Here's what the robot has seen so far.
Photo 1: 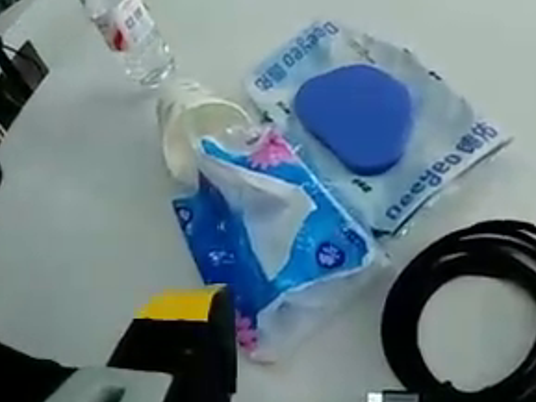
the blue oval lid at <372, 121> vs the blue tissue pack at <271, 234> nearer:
blue tissue pack
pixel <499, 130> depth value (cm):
21.8
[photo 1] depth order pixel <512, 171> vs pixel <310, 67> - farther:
pixel <310, 67>
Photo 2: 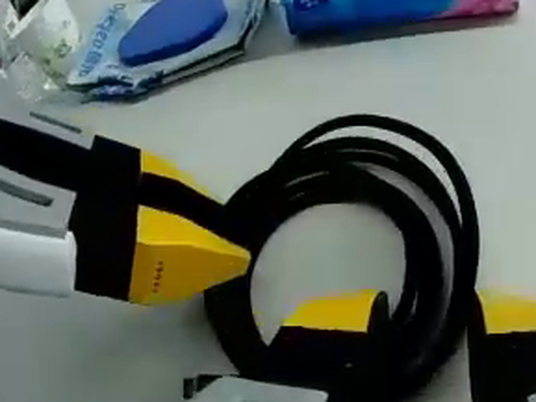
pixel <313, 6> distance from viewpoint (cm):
21.2
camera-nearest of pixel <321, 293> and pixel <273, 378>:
pixel <273, 378>
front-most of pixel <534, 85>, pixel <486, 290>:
pixel <486, 290>
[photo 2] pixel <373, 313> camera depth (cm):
9.9
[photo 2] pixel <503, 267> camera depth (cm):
12.6
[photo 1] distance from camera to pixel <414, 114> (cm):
26.0
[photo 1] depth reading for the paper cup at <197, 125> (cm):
28.7
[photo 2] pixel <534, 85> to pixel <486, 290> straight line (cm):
10.4
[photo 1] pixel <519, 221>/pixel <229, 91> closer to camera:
pixel <519, 221>
